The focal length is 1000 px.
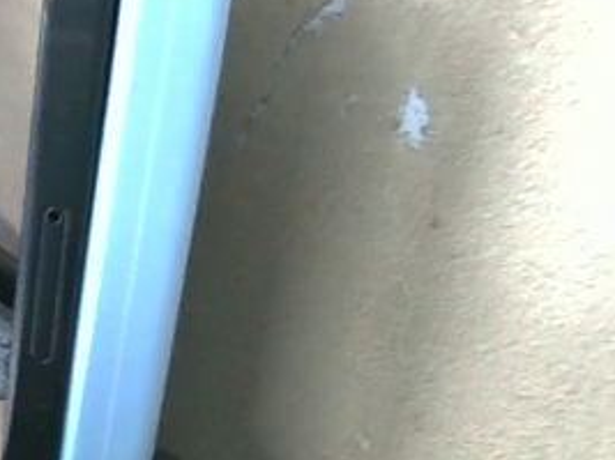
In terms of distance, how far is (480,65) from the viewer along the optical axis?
13.2 cm

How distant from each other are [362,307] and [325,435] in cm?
2.1

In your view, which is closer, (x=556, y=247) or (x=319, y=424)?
(x=556, y=247)

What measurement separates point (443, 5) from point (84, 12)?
0.05 metres

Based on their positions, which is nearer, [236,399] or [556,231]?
[556,231]

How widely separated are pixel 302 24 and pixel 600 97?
4.7 centimetres

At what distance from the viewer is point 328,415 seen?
153mm

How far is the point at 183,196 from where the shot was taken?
0.392 feet

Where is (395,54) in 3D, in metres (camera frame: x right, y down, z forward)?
(0.010, -0.022, 0.141)

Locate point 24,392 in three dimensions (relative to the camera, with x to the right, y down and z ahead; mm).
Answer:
(-36, 20, 123)

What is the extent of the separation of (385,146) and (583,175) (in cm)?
2.9

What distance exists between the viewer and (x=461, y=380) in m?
0.14

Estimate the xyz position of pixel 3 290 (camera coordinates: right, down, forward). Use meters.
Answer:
(-0.059, 0.011, 0.188)

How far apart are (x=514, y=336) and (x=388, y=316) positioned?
2.0cm

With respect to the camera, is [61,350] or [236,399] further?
[236,399]

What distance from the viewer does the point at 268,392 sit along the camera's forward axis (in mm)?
162

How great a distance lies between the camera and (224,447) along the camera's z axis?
0.17 m

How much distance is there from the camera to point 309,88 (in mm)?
152

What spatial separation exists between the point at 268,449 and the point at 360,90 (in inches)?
2.30

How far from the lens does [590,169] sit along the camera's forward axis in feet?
0.40

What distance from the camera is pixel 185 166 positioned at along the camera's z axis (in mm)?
119
